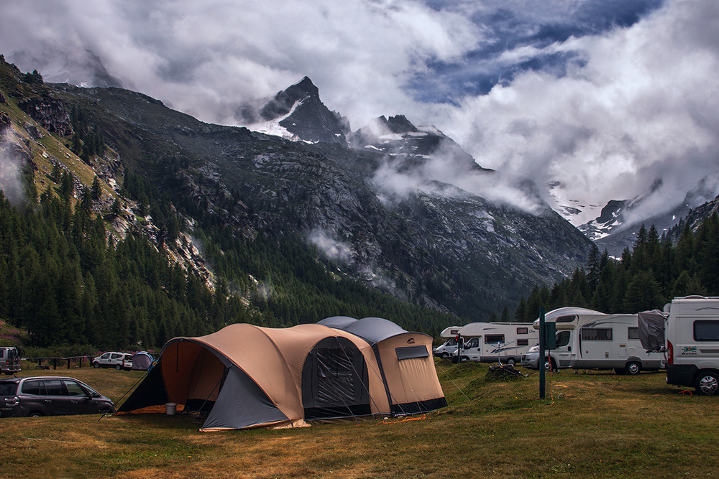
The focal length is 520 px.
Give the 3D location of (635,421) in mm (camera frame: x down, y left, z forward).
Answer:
(5223, -7917, 14953)

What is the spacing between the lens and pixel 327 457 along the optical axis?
44.4ft

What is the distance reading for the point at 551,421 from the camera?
15711 millimetres

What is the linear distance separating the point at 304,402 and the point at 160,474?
902 cm

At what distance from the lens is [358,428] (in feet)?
61.7

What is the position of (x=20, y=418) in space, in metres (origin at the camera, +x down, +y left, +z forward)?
(6.18, 11.70, 17.97)

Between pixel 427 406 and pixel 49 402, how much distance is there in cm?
1534

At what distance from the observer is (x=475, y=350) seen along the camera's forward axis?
162ft

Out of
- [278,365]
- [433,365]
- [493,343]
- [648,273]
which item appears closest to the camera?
[278,365]

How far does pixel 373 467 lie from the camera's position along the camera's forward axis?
39.6ft

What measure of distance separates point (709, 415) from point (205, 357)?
19564 millimetres

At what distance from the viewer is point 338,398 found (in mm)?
21484

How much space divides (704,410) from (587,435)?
21.1ft

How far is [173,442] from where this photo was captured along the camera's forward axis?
16.3 metres

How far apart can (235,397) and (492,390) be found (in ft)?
39.6

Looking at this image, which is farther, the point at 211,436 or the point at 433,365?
the point at 433,365

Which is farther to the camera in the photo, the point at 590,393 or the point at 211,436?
the point at 590,393

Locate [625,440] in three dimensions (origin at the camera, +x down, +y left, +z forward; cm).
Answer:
(470, -621, 1216)

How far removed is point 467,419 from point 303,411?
6.49 m

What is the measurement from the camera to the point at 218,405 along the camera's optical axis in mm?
19156

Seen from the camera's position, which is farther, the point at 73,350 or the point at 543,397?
the point at 73,350

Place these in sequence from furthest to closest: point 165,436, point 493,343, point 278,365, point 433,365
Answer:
point 493,343
point 433,365
point 278,365
point 165,436

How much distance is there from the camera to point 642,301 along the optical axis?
76.9m
